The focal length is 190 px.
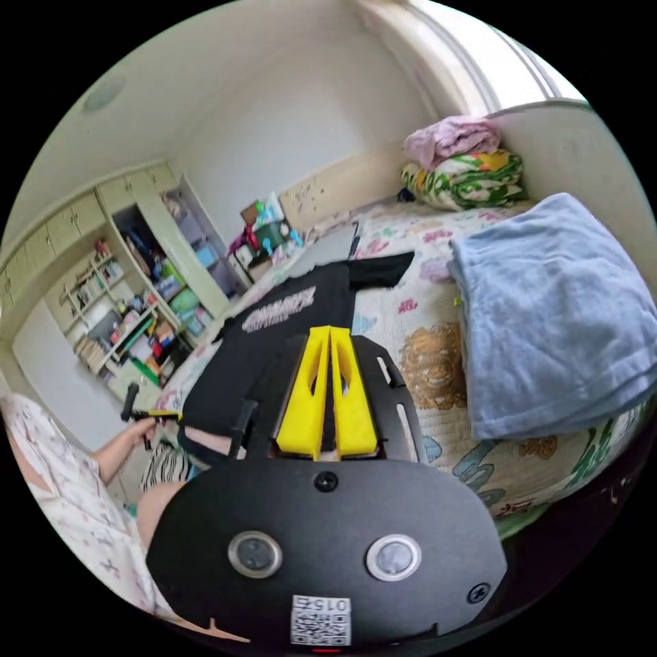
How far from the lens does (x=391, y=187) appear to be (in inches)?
106.42

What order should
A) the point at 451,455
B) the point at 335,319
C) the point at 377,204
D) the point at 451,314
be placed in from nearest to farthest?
the point at 451,455 < the point at 451,314 < the point at 335,319 < the point at 377,204

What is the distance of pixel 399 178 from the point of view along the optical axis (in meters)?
2.54

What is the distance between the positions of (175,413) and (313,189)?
4106 millimetres

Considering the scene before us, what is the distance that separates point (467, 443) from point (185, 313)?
203.89 inches

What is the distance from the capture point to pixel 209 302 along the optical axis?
426.8cm

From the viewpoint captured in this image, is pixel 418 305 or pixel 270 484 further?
pixel 418 305

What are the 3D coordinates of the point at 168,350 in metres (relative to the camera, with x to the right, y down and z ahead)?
(-3.615, 0.326, 3.597)

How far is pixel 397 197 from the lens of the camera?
8.547ft

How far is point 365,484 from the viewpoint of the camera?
0.147 feet

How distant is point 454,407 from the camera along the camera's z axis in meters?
0.42

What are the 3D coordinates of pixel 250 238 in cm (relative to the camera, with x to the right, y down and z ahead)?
(-158.3, -209.0, 362.7)

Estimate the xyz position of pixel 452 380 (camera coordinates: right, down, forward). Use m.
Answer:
(0.368, 0.125, 0.476)

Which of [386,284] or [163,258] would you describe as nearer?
[386,284]

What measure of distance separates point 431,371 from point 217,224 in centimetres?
542.1

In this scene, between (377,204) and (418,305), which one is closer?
(418,305)

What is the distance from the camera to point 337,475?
0.05m

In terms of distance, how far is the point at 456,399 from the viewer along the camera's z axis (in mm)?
432

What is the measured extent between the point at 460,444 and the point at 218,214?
552.8 centimetres

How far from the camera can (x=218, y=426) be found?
2.317ft

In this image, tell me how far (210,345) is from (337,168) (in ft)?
11.79

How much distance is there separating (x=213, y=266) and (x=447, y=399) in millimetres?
5532

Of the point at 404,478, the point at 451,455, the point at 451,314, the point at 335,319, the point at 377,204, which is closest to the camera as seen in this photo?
the point at 404,478
